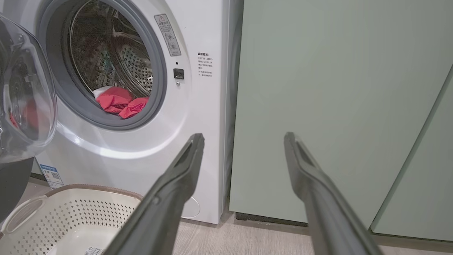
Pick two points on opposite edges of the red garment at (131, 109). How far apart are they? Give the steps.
True size ≈ 8.3 cm
Edge pixels: (123, 118), (144, 97)
Apparent size = sqrt((144 - 123)^2 + (118 - 97)^2) = 30 px
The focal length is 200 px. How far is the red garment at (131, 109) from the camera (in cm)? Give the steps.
Depth = focal length * true size / apparent size = 200 * 8.3 / 30 = 55.3 cm
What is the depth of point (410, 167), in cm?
49.0
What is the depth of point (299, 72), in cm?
42.2
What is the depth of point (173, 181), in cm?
7.9
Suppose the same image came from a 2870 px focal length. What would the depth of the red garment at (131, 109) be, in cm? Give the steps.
Depth = focal length * true size / apparent size = 2870 * 8.3 / 30 = 794.0 cm
